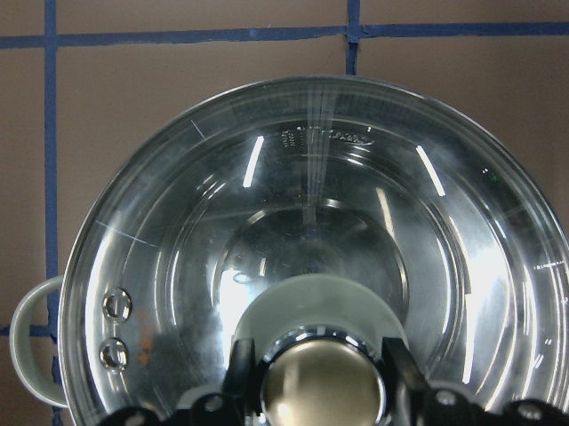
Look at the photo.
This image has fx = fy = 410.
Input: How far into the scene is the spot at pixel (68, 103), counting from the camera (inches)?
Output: 13.2 in
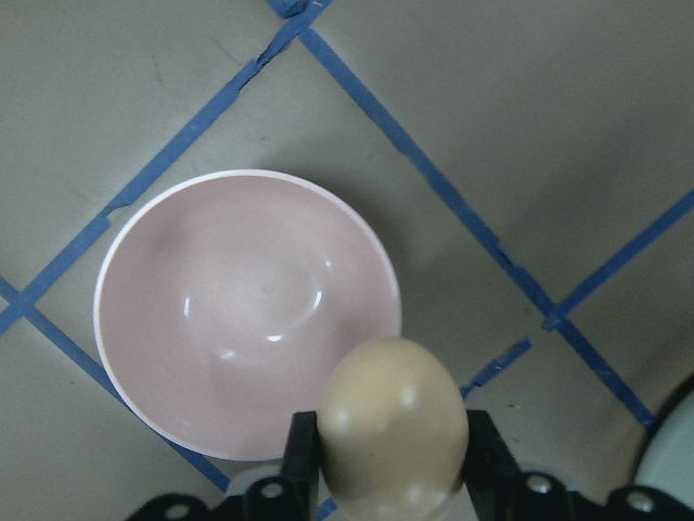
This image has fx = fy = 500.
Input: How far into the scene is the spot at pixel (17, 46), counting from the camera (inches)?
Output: 11.0 in
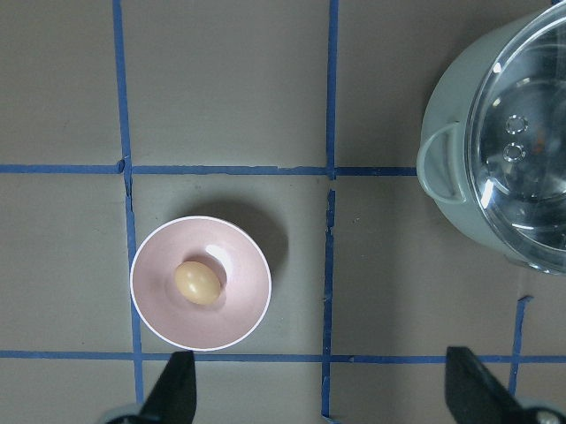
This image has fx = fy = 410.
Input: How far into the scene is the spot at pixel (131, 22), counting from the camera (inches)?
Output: 17.8 in
